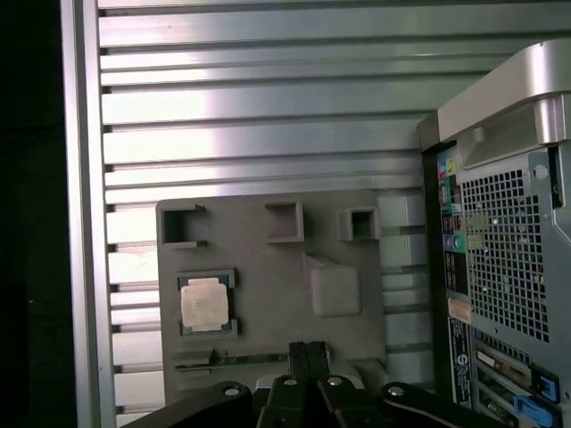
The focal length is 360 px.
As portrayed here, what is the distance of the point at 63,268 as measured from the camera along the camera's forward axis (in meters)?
1.17

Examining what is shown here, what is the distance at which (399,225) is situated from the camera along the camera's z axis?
0.36m

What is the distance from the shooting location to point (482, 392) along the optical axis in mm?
326

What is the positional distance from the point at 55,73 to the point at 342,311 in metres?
1.35

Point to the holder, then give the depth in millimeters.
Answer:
[273, 224], 348 millimeters

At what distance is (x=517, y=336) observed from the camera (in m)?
0.24

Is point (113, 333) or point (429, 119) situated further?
point (113, 333)

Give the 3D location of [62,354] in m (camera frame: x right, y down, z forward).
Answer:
(-0.738, 0.451, 1.161)

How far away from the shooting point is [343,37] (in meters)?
0.36

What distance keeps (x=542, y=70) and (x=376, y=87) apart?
0.18 m

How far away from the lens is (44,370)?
3.802 feet

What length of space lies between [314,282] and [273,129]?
19.6cm

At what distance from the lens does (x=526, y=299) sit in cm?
23.2

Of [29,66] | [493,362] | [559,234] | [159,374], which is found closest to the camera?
[559,234]

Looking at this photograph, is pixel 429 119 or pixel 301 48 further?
pixel 301 48

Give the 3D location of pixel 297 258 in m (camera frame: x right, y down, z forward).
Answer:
(0.013, 0.039, 0.348)

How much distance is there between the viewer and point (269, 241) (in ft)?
1.01

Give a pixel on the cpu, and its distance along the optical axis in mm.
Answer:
(203,304), 328 mm

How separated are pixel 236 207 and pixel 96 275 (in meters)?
0.15
